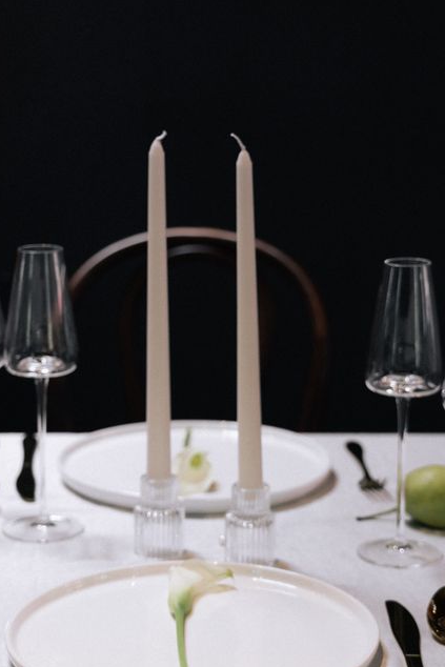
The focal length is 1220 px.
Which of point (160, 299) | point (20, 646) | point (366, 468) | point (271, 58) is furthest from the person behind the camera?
point (271, 58)

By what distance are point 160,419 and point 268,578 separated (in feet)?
0.64

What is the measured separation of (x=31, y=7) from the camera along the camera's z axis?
10.1 feet

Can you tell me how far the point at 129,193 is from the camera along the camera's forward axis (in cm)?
318

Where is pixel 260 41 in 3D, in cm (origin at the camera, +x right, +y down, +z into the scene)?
(10, -75, 311)

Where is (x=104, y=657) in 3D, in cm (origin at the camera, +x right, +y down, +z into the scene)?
(-10, 27, 101)

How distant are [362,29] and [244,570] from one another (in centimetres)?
221

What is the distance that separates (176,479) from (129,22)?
6.81 feet

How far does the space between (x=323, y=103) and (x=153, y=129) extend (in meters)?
0.45

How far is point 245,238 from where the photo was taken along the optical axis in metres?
1.18

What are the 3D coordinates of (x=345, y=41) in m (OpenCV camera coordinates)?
(0.32, -0.75, 3.12)

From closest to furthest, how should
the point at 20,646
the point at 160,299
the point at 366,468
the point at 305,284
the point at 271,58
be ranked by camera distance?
the point at 20,646 → the point at 160,299 → the point at 366,468 → the point at 305,284 → the point at 271,58

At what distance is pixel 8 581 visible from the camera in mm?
1192

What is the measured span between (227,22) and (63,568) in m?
2.14

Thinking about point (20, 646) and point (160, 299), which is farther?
point (160, 299)

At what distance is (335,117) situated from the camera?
3.15 m

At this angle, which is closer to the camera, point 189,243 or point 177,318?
point 189,243

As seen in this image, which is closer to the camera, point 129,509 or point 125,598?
point 125,598

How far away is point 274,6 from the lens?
122 inches

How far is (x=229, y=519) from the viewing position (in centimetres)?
122

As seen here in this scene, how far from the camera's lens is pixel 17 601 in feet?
3.76

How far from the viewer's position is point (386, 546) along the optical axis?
128cm

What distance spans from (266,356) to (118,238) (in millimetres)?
1163
